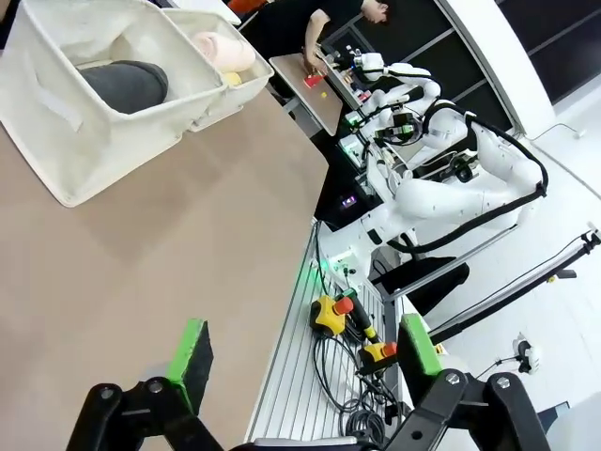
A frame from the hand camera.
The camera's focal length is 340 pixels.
Tell me the distance from the camera to the point at (348, 307). Use mm.
=> 797 millimetres, roughly.
Looking at this photo, what's the depth of the point at (353, 355) (mm)?
=> Somewhere near 890 millimetres.
Compute the depth of the point at (530, 23) in camera coordinates. Use mm.
=> It's about 2701 millimetres away.
Depth of the point at (335, 288) from the viewer (mm)?
=> Approximately 1007 millimetres.
